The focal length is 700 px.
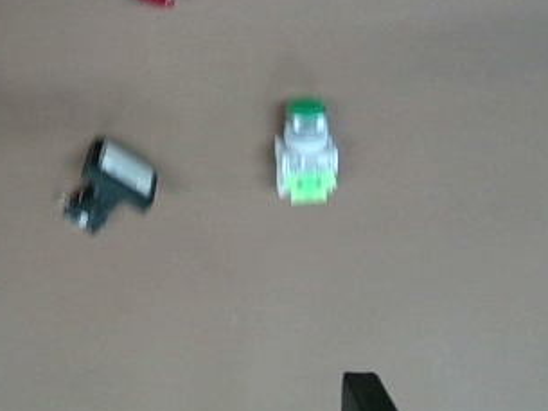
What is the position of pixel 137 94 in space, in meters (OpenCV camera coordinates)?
(-0.089, -0.072, 0.442)

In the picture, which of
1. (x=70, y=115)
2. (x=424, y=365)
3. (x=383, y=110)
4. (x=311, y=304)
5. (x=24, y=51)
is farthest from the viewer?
(x=424, y=365)

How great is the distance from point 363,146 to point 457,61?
83mm

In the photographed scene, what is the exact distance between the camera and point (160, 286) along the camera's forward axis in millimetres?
525

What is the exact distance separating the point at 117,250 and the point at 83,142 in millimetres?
90

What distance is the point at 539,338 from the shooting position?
0.616m

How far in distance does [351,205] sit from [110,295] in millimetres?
190

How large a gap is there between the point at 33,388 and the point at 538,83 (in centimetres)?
44.3

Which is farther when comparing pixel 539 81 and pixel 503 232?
pixel 503 232

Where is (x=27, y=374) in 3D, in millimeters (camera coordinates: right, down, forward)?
(-196, 134, 550)

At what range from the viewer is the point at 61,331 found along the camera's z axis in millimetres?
532

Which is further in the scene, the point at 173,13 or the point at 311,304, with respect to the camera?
the point at 311,304

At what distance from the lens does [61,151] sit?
0.454 metres

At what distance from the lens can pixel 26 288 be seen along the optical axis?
1.660ft

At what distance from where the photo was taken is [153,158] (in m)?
0.468

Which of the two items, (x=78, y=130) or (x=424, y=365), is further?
(x=424, y=365)

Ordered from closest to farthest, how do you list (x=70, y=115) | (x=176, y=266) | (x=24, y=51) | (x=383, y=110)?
(x=24, y=51)
(x=70, y=115)
(x=383, y=110)
(x=176, y=266)

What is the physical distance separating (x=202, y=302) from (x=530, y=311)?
26.6 cm

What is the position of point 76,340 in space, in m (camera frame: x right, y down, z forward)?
(-0.154, 0.104, 0.539)

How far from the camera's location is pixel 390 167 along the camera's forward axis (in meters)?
0.505

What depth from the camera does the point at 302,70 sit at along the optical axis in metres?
0.454

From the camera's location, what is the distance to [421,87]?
475 millimetres

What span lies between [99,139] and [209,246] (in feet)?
0.385
